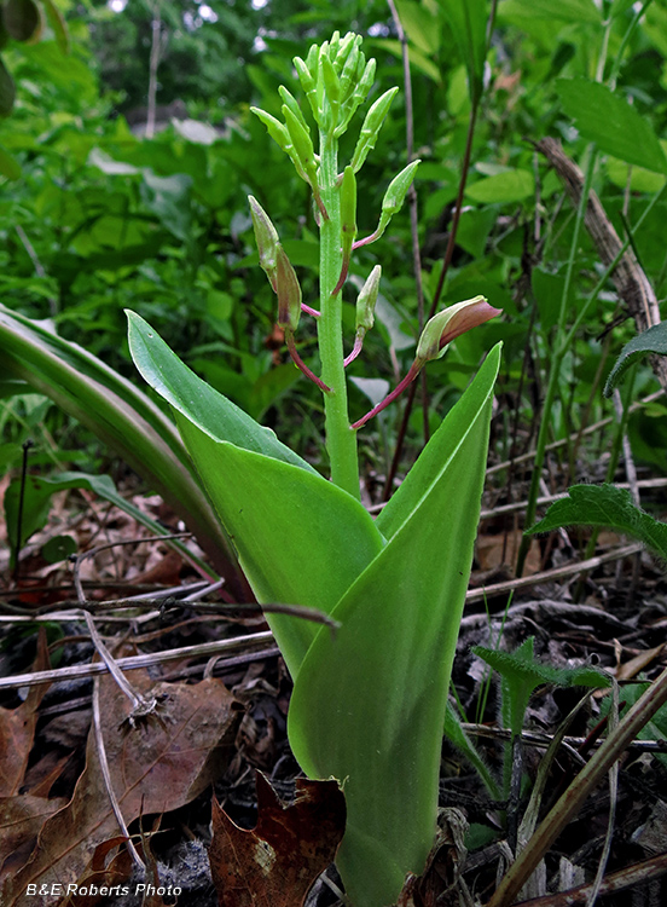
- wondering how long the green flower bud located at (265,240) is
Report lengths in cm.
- 1.2 cm
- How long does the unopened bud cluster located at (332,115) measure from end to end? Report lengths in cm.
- 4.3 cm
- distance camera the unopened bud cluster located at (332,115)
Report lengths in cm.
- 9.6 cm
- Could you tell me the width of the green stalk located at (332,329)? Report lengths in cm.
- 0.3 cm
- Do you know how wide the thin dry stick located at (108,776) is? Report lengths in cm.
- 0.1 cm
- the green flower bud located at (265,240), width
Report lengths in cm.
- 0.3 cm
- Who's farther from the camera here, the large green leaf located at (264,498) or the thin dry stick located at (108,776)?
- the thin dry stick
